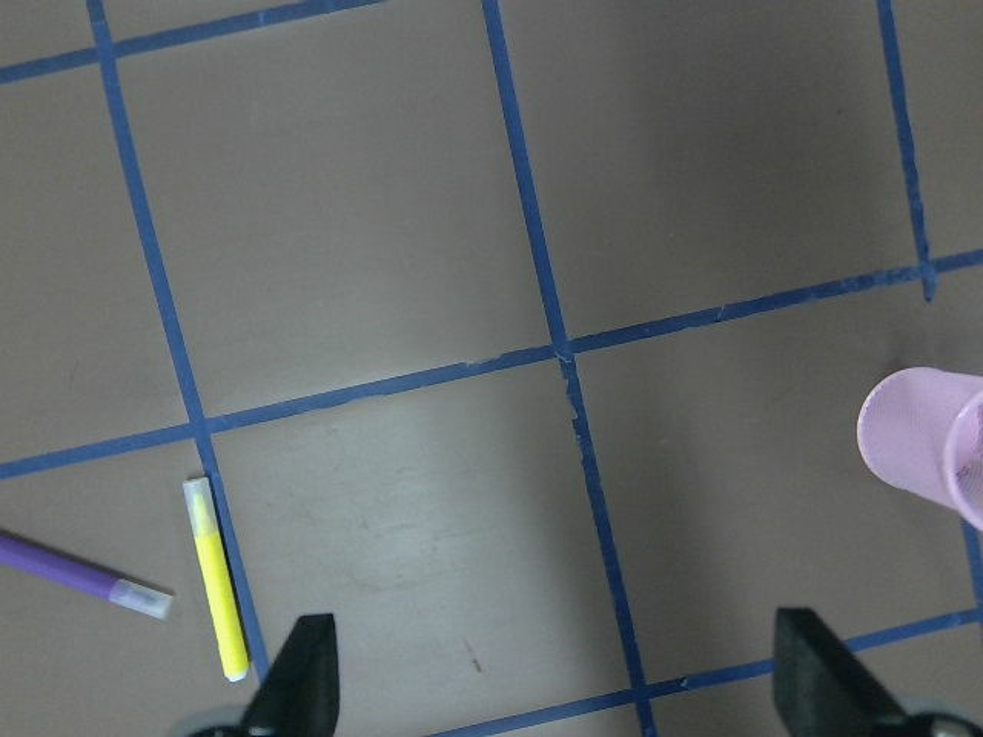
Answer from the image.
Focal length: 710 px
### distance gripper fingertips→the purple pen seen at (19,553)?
about 41.6 cm

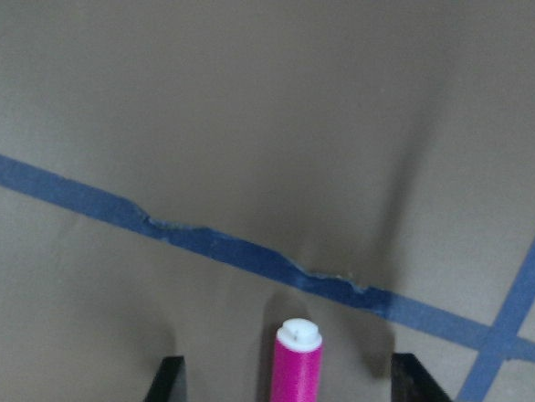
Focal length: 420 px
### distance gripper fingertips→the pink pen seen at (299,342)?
about 3.0 cm

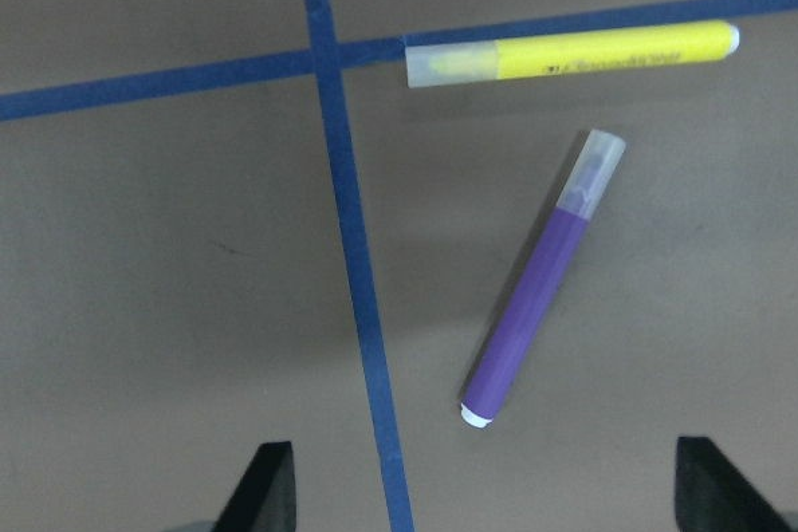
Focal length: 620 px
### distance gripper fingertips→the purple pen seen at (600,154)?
about 12.0 cm

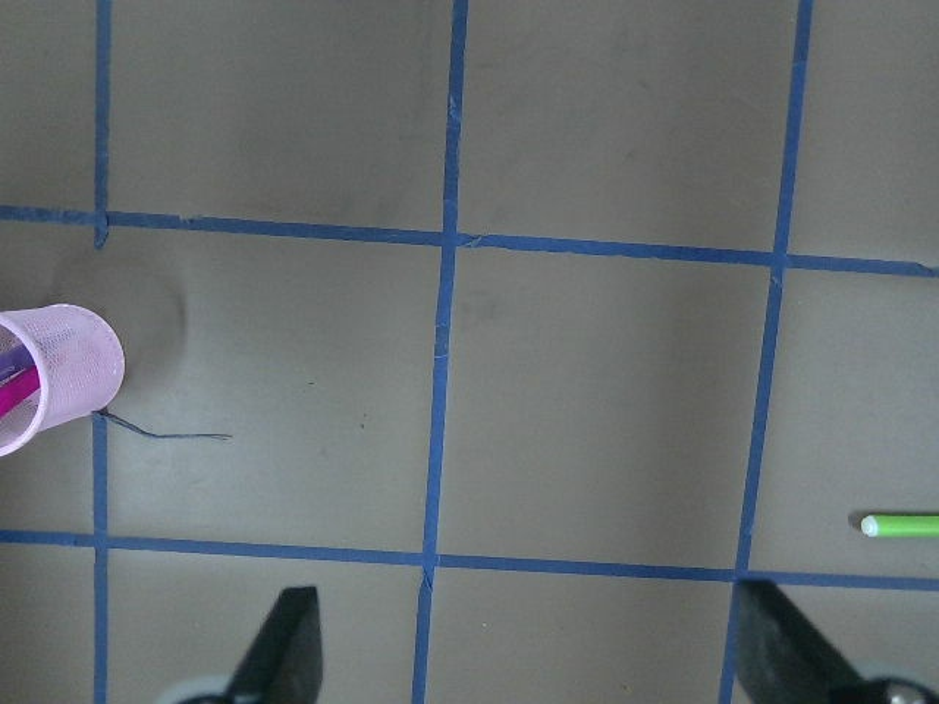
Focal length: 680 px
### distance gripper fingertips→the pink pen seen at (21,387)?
about 43.5 cm

